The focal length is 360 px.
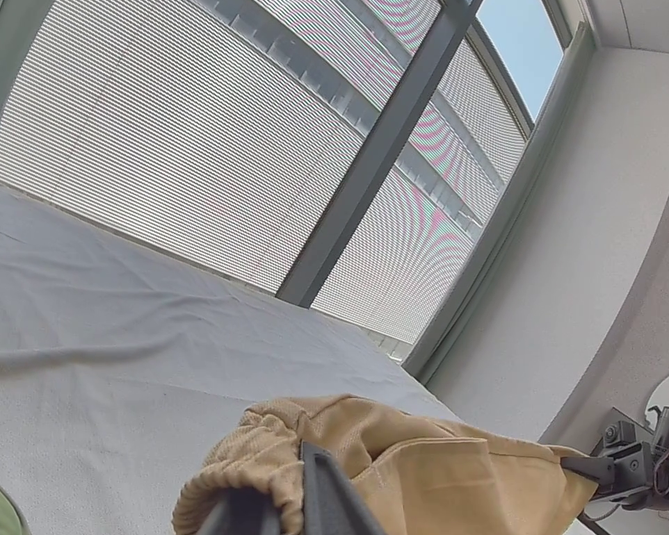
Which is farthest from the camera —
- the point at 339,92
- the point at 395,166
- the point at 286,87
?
the point at 395,166

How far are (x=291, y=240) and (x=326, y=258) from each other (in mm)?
170

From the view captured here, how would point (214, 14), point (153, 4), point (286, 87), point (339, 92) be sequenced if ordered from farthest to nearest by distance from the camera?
point (339, 92) → point (286, 87) → point (214, 14) → point (153, 4)

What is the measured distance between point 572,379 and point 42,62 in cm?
258.5

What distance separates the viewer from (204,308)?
2.874 feet

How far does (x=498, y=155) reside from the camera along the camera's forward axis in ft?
6.85

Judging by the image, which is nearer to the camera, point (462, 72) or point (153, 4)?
point (153, 4)

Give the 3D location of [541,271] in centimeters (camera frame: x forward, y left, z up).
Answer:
(198.5, -120.8, -2.4)

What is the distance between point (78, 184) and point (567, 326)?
7.608ft

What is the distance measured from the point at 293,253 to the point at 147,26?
3.442ft

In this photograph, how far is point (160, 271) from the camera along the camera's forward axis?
917 mm

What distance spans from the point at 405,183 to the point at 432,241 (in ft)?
1.42

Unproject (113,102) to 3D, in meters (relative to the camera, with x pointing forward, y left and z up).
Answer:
(0.890, 0.646, 0.499)

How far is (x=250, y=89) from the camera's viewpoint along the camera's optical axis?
1.16 metres

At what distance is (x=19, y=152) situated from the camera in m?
0.76

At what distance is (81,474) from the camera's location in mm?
268

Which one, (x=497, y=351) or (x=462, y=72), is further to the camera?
(x=497, y=351)

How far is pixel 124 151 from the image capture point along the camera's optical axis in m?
0.97

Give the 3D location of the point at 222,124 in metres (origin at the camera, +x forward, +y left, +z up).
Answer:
(1.145, 0.374, 0.496)

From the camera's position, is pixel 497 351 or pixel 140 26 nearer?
pixel 140 26

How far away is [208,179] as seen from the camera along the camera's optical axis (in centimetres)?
119.4

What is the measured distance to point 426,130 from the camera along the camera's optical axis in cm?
164.2

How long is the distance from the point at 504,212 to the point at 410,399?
4.581 feet
